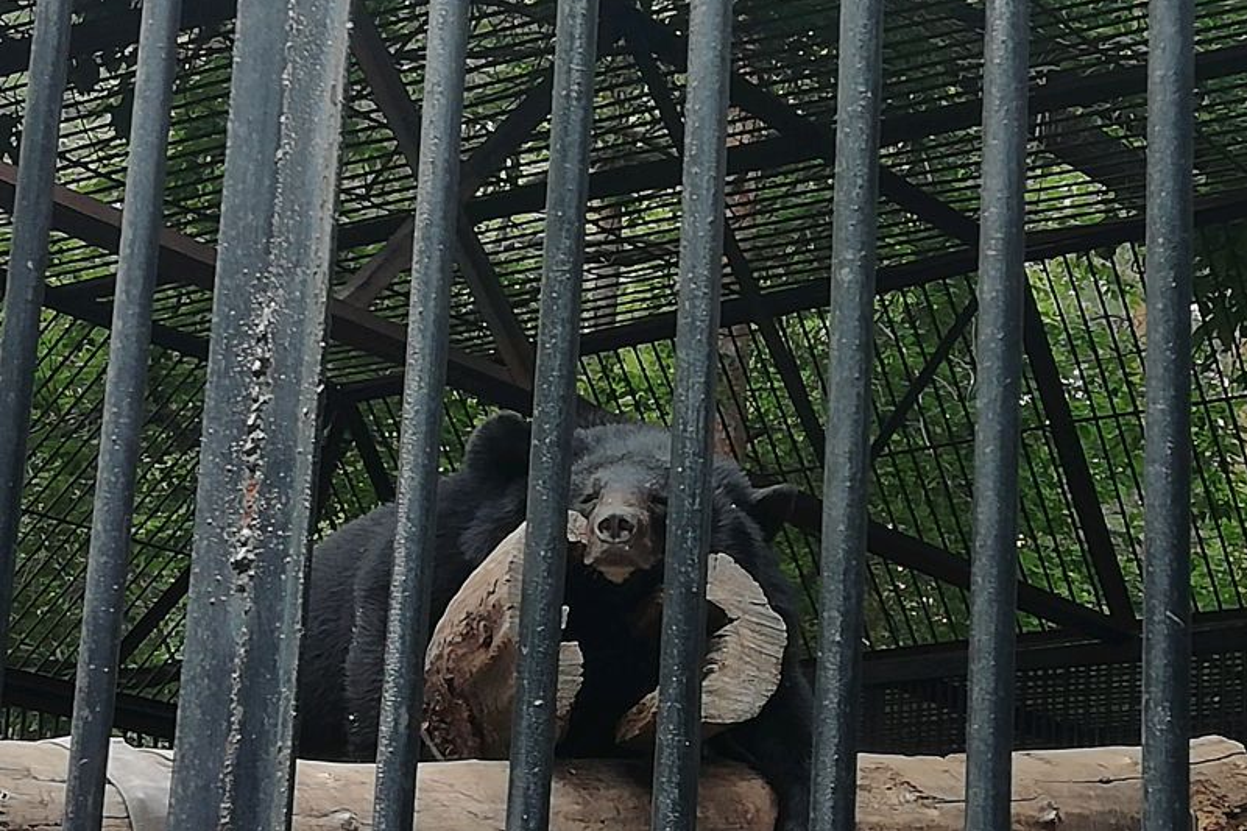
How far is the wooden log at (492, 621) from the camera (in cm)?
399.5
